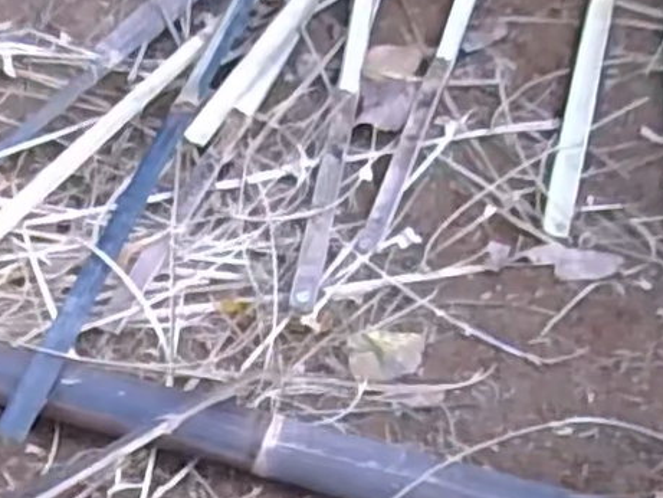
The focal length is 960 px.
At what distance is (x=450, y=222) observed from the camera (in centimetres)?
115.0

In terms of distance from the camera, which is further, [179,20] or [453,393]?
[179,20]

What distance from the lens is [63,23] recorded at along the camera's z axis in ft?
4.45

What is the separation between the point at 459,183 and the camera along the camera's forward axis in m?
1.21

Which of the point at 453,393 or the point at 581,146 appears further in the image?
the point at 581,146

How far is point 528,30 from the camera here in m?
1.43

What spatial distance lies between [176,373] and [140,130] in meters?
0.37

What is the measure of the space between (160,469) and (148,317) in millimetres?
159

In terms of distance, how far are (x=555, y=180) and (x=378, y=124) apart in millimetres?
224

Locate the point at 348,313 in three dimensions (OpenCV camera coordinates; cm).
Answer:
(1.8, 7.0, 103.8)

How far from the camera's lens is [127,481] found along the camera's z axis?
861mm

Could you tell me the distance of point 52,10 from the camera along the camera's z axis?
1377 millimetres

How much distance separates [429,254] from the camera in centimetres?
110.4

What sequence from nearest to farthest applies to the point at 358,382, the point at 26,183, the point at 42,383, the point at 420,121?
the point at 42,383 < the point at 358,382 < the point at 26,183 < the point at 420,121

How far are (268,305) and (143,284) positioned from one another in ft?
0.45

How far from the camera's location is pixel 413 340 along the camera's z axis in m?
1.02

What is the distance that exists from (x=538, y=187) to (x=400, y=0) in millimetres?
408

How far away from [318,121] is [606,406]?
1.619ft

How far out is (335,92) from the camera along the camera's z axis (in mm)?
1263

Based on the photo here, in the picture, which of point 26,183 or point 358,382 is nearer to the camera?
point 358,382

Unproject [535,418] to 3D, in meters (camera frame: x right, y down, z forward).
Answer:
(0.204, 0.171, 0.975)

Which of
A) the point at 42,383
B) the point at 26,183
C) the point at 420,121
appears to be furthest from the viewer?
the point at 420,121

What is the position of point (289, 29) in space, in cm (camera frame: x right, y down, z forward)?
(-5.9, -29.8, 134.1)
